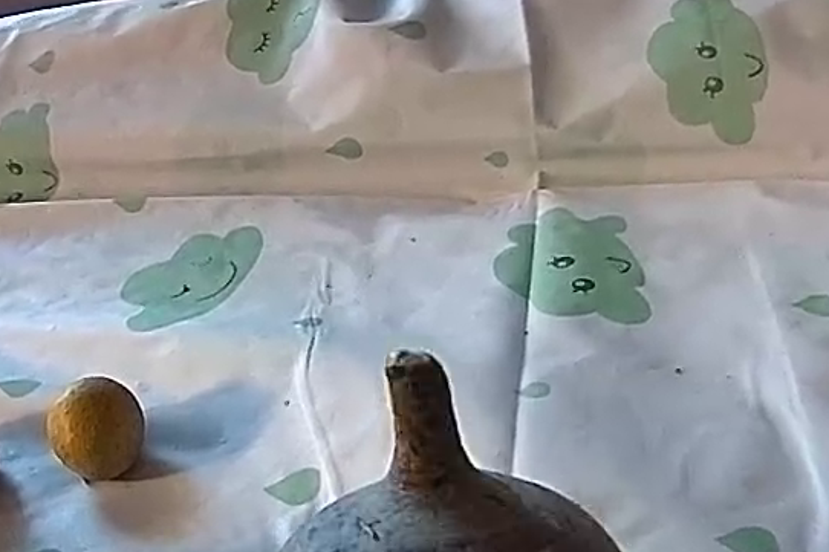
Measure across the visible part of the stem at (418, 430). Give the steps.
True size ≈ 1.6 cm
Edges: (395, 353), (435, 484)
Apparent size = √((435 − 395)² + (484 − 353)²) = 137 px
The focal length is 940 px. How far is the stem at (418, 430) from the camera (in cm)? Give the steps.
Depth = focal length × true size / apparent size = 940 × 1.6 / 137 = 11.0 cm
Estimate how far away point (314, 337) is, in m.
0.263
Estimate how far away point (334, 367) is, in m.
0.249
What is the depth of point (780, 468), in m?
0.205
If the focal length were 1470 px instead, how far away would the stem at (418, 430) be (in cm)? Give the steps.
Depth = focal length × true size / apparent size = 1470 × 1.6 / 137 = 17.2 cm
